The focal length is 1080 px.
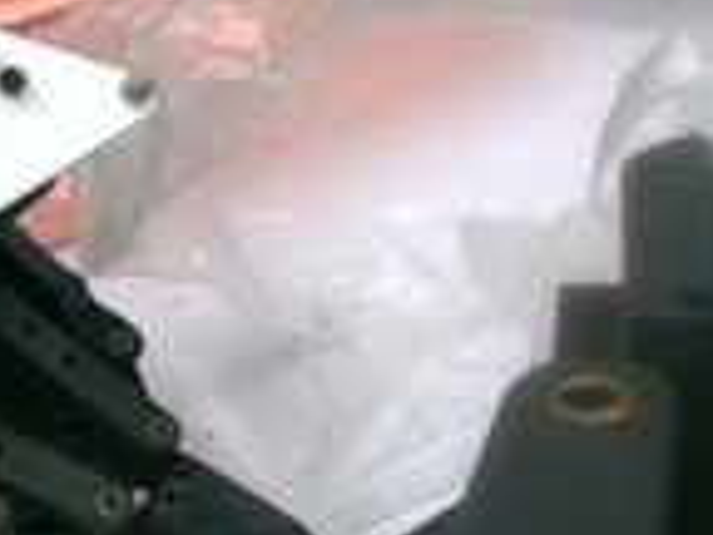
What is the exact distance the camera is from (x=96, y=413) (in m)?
0.24

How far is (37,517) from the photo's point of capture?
9.02 inches

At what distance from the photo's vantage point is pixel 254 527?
9.65 inches

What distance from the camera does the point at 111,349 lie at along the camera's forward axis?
0.840ft

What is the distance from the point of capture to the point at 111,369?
25.4 cm

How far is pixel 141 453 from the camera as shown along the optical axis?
242mm

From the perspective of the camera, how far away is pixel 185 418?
30.8 centimetres

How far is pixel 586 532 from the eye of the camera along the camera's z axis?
5.9 centimetres

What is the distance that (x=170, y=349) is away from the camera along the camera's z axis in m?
0.33
